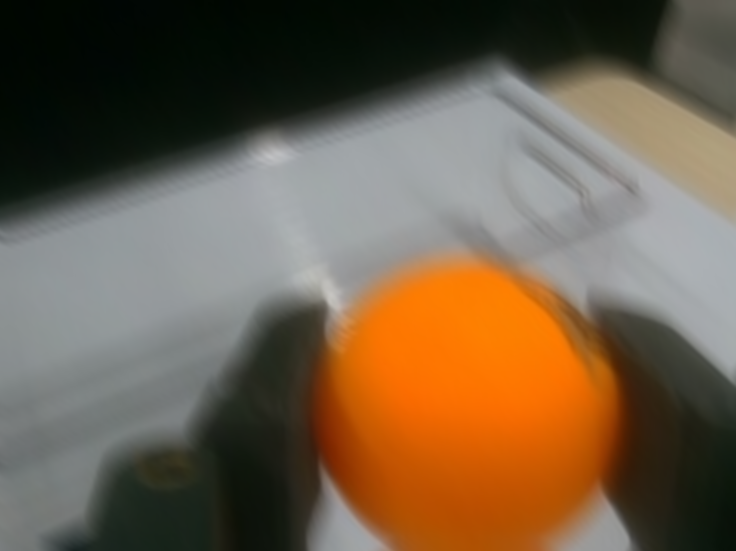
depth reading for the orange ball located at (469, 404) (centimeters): 6.4
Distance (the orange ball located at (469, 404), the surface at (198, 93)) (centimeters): 117.2
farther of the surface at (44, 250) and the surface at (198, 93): surface at (198, 93)
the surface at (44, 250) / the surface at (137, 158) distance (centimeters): 100.2
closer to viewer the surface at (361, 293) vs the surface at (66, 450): surface at (66, 450)
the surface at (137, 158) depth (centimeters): 117.8
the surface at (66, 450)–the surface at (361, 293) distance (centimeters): 15.1
